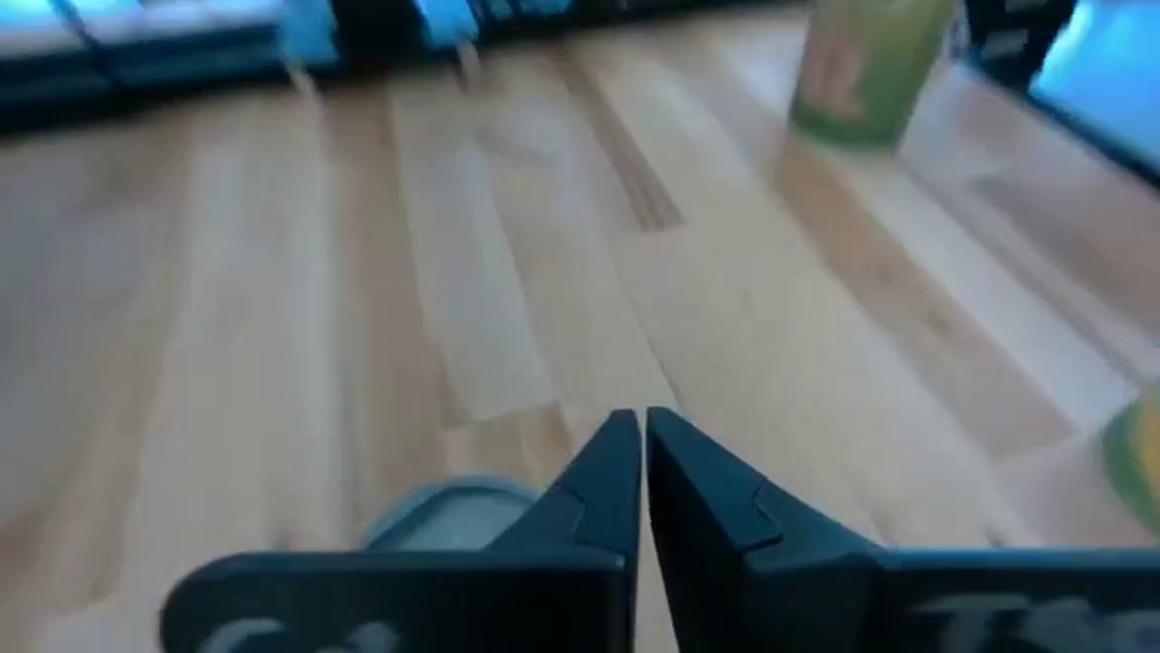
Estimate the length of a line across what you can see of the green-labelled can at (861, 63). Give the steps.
Physical size ≈ 6.0 cm
Opposite edges: (805, 52), (924, 77)
Apparent size = sqrt((924 - 805)^2 + (77 - 52)^2) = 122 px
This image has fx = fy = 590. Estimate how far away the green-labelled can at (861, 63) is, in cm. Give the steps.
Depth = focal length * physical size / apparent size = 590 * 6.0 / 122 = 29.0 cm
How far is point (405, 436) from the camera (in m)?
0.217
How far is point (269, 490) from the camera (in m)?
0.205
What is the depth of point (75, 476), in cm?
21.0
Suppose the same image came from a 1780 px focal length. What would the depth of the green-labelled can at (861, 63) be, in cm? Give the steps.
Depth = focal length * physical size / apparent size = 1780 * 6.0 / 122 = 87.5 cm
